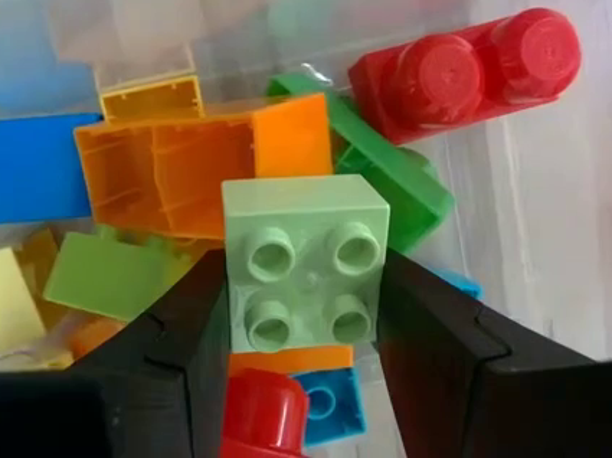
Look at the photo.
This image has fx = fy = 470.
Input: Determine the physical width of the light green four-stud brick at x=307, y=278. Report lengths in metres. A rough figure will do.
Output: Approximately 0.03m.
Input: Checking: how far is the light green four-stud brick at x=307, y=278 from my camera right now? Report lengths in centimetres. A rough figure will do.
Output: Approximately 9cm.
